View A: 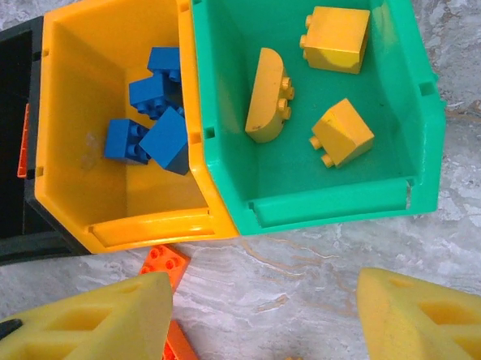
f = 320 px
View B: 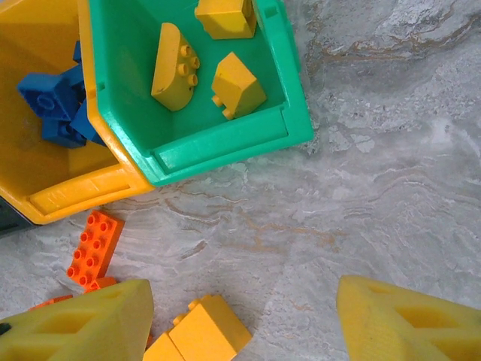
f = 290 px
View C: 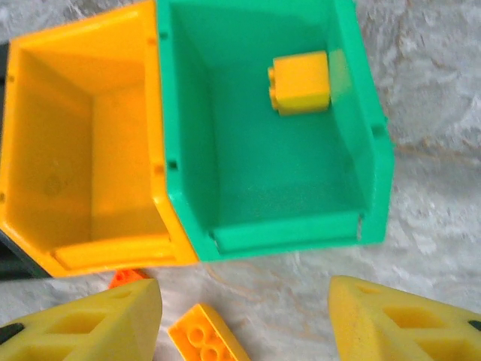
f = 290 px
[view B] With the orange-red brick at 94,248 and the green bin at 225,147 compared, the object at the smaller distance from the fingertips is the green bin.
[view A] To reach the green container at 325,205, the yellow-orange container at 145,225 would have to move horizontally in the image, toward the right.
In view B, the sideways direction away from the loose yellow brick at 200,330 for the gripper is right.
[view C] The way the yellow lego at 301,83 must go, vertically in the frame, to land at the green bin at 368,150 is down.
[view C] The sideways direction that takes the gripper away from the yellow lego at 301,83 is left.
